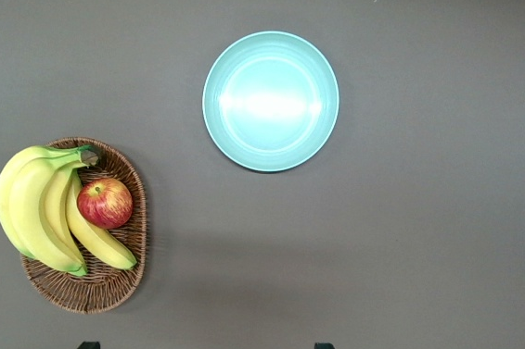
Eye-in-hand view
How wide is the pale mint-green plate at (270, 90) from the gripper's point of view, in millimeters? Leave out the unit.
198

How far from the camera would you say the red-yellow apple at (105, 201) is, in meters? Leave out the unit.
0.509

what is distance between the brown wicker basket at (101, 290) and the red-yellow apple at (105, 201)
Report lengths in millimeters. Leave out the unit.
170

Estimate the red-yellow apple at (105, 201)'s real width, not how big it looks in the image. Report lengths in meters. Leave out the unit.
0.077

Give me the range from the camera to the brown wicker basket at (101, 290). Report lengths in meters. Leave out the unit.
0.593

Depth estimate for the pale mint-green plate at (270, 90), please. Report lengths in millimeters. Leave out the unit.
536

